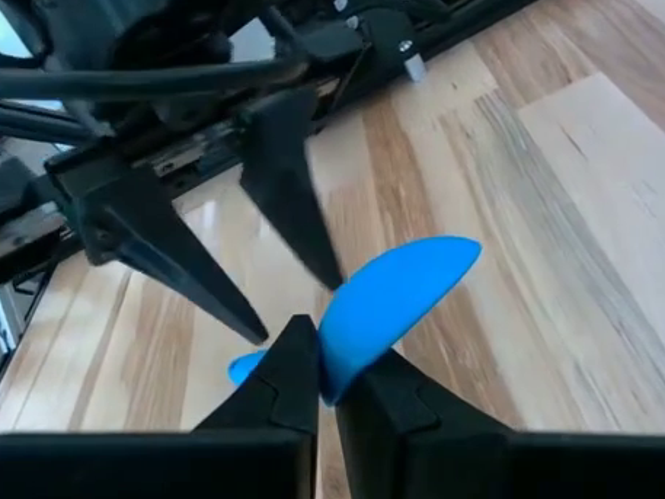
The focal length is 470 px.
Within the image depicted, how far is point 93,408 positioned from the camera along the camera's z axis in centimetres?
29.0

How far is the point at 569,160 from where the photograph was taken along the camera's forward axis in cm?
23.2

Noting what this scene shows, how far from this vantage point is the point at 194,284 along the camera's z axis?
163 mm

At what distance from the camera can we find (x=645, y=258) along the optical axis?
0.187 metres

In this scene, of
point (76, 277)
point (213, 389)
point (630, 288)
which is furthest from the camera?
point (76, 277)

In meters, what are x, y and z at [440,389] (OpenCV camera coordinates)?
(0.015, 0.020, 0.071)

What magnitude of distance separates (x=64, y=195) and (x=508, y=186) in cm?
19.7

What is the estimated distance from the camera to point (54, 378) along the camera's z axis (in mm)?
333

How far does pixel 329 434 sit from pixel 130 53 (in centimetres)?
16.6

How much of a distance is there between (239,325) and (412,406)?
0.112 meters

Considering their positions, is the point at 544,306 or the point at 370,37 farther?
the point at 370,37

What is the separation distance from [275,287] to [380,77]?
0.180 m

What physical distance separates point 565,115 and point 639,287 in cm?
10.6

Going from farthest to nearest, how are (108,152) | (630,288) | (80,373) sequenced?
(80,373), (630,288), (108,152)

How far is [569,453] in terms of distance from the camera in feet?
0.119

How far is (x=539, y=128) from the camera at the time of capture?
254mm

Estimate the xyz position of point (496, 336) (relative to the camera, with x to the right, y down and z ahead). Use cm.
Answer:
(6.4, 3.5, 19.5)

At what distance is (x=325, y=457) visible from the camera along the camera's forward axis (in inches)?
7.73

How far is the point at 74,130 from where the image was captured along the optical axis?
1.255 ft

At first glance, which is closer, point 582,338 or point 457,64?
point 582,338

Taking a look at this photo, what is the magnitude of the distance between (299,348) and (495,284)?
5.75 inches

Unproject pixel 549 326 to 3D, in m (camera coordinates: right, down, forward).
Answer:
(0.081, 0.029, 0.188)

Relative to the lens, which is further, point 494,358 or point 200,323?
point 200,323
